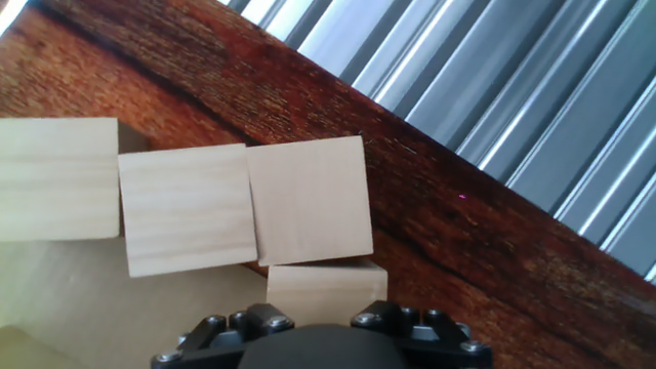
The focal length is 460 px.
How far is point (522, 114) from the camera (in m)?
0.30
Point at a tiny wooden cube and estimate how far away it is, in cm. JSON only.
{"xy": [57, 152], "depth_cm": 21.8}
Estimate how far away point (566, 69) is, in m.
0.30
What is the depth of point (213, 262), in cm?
22.5
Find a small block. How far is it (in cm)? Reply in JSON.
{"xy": [309, 174], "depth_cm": 23.0}
